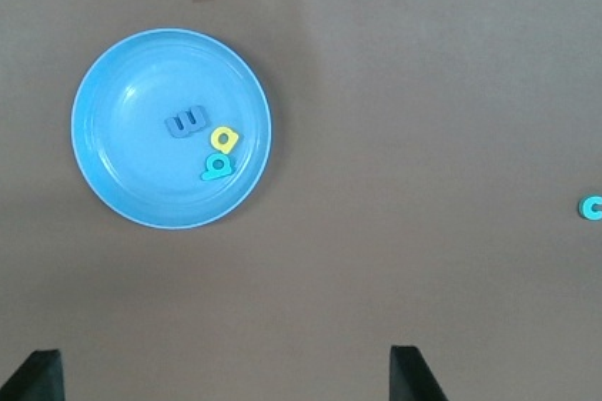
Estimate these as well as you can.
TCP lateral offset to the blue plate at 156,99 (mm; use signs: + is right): -100
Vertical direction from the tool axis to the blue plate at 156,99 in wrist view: up
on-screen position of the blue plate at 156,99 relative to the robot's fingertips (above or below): above
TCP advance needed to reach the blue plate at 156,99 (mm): 405
